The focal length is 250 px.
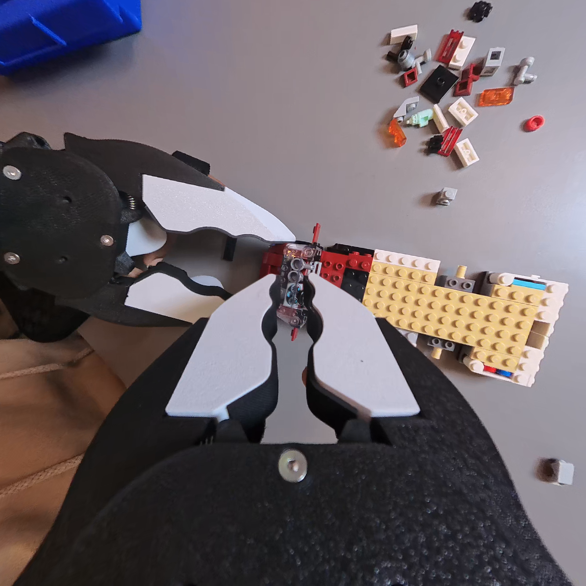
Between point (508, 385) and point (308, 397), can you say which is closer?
point (308, 397)

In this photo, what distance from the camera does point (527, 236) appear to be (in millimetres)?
158

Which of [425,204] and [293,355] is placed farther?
[293,355]

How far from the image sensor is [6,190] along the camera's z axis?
112 mm

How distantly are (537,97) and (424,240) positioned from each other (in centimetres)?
10.3

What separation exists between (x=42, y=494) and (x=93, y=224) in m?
0.212

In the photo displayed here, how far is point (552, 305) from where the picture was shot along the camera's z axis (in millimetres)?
141

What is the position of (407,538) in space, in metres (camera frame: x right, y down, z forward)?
(0.019, 0.040, 0.041)

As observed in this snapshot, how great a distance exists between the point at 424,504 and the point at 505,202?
189 mm

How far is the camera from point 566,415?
16.1 centimetres

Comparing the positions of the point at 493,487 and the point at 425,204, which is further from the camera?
the point at 425,204

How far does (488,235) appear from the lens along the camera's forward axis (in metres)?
0.164

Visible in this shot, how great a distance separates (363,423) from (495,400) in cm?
17.2

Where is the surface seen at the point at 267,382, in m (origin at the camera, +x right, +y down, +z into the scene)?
(-0.007, 0.026, 0.071)

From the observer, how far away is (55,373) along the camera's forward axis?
250 millimetres

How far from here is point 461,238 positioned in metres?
0.168

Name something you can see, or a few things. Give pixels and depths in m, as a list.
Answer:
- desk (285,127): 0.192 m

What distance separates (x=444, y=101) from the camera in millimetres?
163
